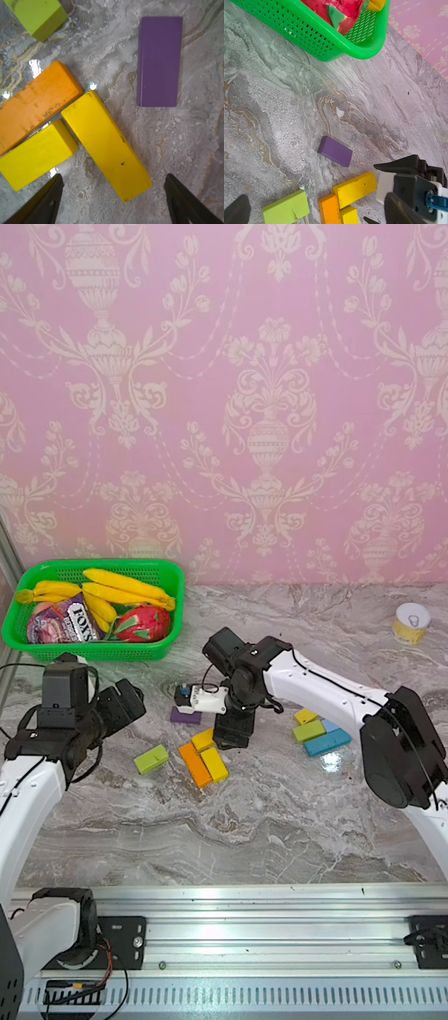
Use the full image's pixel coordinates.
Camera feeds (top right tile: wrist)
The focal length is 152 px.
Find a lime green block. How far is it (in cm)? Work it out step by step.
Location: (285, 212)
Edge pixels: (279, 199), (291, 223)
Size in pixels = √((291 − 279)² + (223 − 199)²) = 27 px
Physical size ≈ 3.4 cm
Depth = focal length × physical size / size in pixels = 152 × 3.4 / 27 = 19.1 cm
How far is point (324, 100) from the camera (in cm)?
28.1
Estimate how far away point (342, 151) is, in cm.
26.4
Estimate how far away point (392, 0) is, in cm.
39.1
